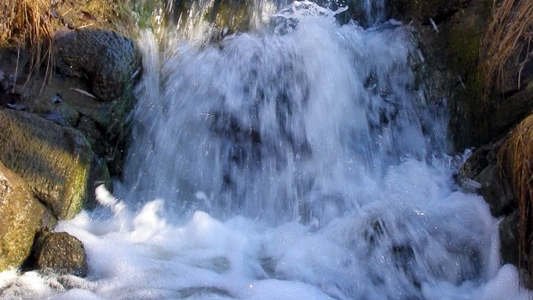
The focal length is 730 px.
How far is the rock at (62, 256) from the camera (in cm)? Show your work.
Edge pixels: (31, 253), (85, 253)
Real size ≈ 23.0 cm
Apparent size = 85 - 31 = 54 px
Depth = focal length · real size / apparent size = 730 · 23.0 / 54 = 310.9 cm
